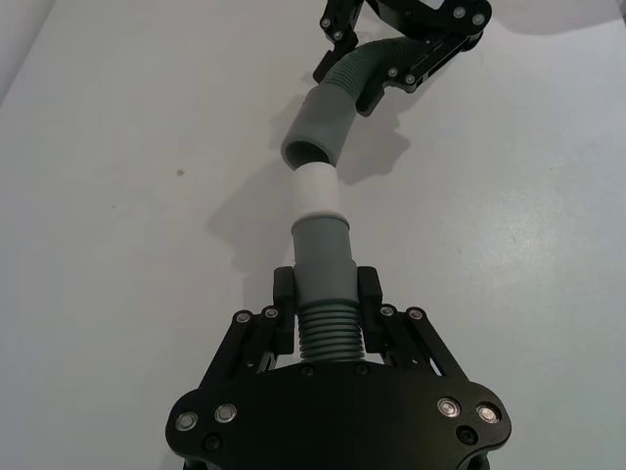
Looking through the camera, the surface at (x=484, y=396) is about 4.0 inches away.
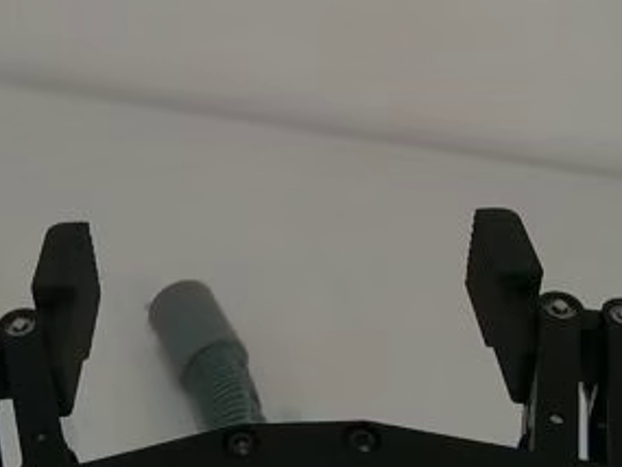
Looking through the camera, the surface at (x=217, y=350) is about 11.9 inches away.
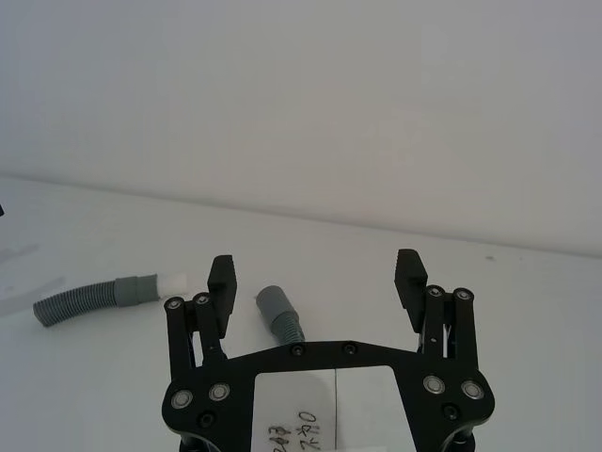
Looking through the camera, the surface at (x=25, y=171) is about 20.8 inches away.
